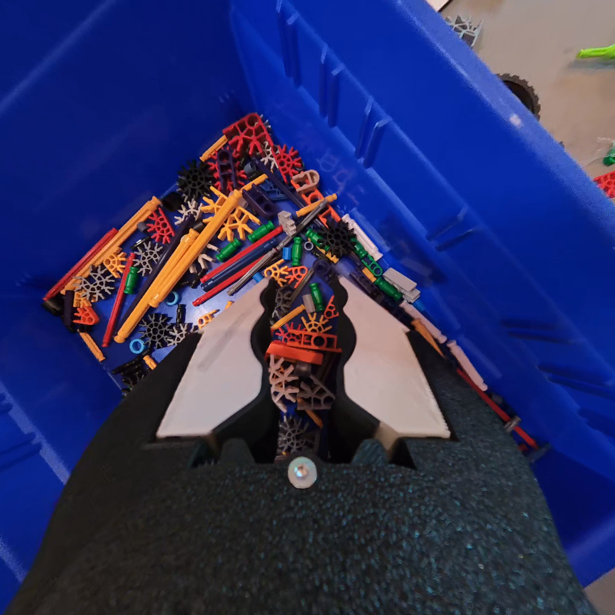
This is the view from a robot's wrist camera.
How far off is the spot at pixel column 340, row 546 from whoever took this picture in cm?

Seen from the camera, the spot at pixel column 340, row 546 lies at a depth of 4.2 cm.

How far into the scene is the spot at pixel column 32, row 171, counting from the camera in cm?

Seen from the camera, the spot at pixel column 32, row 171 lies at a depth of 11.2 cm.

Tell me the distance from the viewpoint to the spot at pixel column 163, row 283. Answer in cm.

The spot at pixel column 163, row 283 is at a depth of 15.5 cm.

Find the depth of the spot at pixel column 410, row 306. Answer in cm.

The camera sees the spot at pixel column 410, row 306 at a depth of 15.1 cm.

